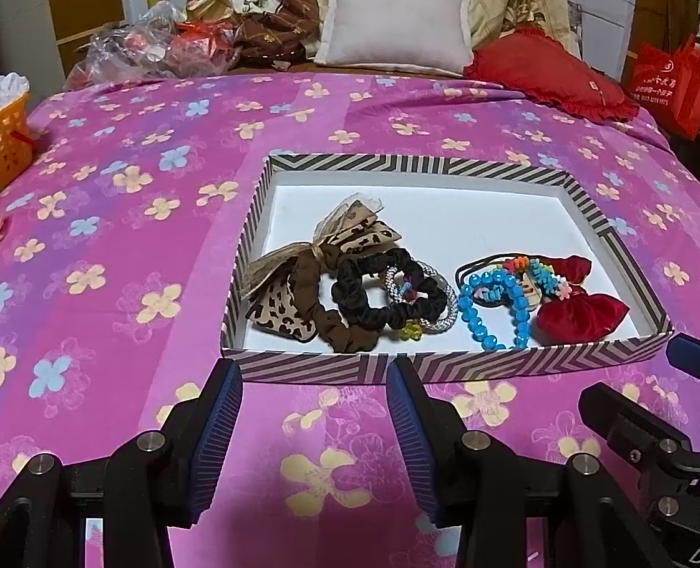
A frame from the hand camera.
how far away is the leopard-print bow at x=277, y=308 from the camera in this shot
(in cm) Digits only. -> 25.3
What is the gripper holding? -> Nothing
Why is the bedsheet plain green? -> The bedsheet isn't plain green; it's pink and purple with a flower pattern.
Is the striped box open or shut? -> The striped box is open.
